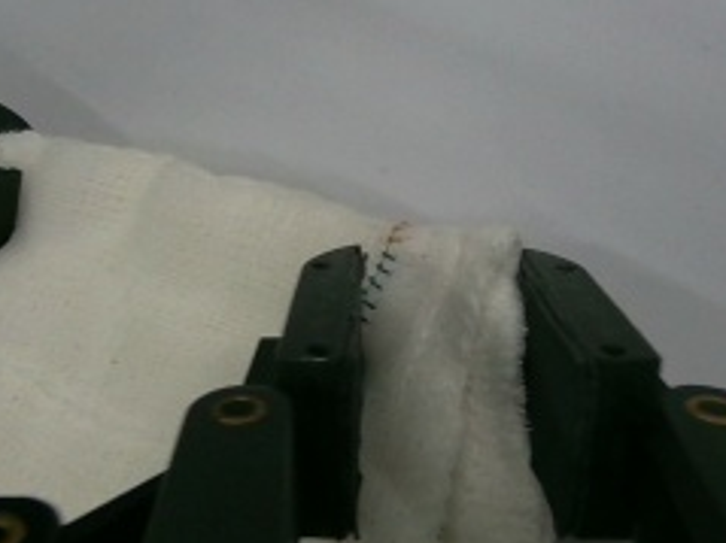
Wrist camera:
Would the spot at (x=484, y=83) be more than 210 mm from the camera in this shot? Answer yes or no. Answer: No
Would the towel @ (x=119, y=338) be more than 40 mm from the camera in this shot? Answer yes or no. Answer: Yes
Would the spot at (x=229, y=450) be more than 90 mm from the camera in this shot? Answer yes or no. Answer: No
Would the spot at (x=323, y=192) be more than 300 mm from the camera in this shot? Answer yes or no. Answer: No
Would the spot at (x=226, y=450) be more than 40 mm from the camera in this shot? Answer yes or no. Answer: Yes
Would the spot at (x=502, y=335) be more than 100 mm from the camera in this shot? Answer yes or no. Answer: No
